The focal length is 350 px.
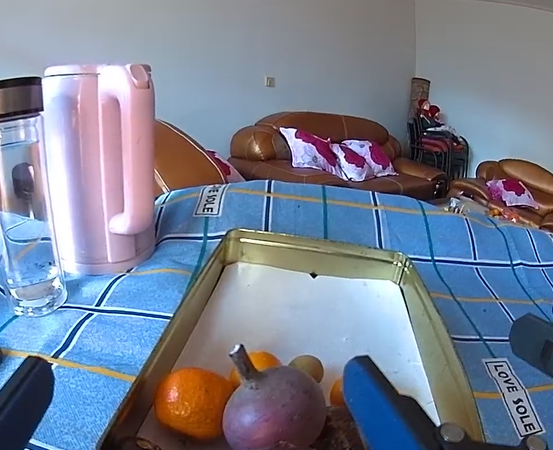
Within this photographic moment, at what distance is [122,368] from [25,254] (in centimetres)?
13.6

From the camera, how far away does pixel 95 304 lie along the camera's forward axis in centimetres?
28.9

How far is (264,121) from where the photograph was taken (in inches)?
112.85

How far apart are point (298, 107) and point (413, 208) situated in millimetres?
2852

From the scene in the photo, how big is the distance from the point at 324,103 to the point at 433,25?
234.5 centimetres

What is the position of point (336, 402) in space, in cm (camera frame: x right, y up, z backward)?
(4.4, -11.1, -20.2)

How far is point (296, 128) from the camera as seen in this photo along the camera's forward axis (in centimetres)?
285.7

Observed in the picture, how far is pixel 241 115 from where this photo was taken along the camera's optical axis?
9.189 ft

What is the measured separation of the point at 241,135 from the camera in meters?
2.716

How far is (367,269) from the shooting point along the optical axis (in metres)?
0.367

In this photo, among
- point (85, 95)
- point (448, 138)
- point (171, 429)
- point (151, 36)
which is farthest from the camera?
point (448, 138)

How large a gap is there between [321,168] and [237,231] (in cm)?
222.1

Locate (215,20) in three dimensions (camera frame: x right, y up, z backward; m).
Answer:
(-0.390, 1.622, -2.392)

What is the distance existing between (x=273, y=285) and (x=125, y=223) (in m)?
0.156

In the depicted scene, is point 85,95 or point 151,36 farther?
point 151,36

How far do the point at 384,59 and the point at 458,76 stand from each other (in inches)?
41.08

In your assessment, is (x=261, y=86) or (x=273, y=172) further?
(x=261, y=86)

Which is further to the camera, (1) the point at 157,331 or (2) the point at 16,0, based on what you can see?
(2) the point at 16,0

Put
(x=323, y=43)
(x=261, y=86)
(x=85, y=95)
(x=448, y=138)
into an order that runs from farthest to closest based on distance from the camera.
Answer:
(x=448, y=138) > (x=323, y=43) > (x=261, y=86) > (x=85, y=95)

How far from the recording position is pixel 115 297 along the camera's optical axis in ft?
0.989

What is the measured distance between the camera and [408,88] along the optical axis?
13.702 ft

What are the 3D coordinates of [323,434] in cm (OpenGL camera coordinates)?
(3.1, -11.2, -16.6)

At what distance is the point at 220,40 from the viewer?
247.4 centimetres
